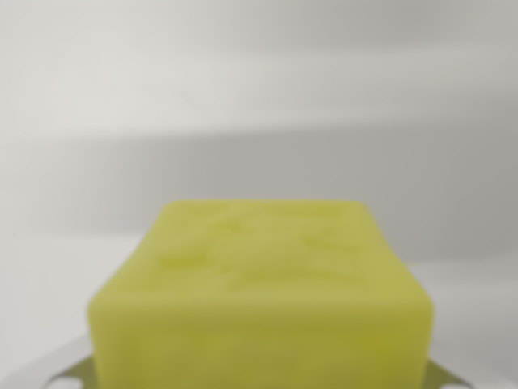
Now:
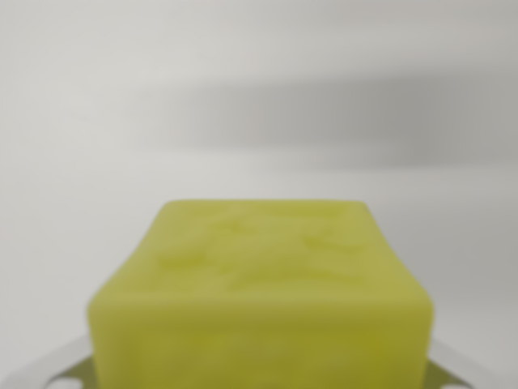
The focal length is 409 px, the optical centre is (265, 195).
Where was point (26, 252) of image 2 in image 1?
out of view
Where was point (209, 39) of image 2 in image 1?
[157, 12]
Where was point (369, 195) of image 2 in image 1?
[445, 287]
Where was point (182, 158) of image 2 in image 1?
[117, 226]
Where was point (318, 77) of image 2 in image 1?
[361, 83]
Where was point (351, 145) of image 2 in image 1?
[418, 203]
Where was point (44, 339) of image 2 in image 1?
out of view
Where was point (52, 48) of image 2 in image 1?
out of view
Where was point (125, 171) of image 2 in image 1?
[17, 248]
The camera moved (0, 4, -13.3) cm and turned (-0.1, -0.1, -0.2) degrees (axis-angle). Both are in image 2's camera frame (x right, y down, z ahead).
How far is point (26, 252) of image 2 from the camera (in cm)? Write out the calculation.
Match in image 1: out of view, so can't triangulate
Depth: about 33.2 cm
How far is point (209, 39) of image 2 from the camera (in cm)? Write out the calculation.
Match in image 1: (157, 12)
Lens distortion: small
With the camera's turn undone = (157, 12) rotated by (0.1, 0.1, 0.2) degrees = (158, 11)
Shift in x = 158 - 209 = -51 px
Pixels from centre = 158 - 265 = -107 px
Depth = (focal length * move right - pixels from centre * move ahead) / shift = (409 * 0 - (-107) * (-13.3)) / (-51) = (0 - 1423.1) / (-51) = -1423.1 / (-51) = 27.9 cm
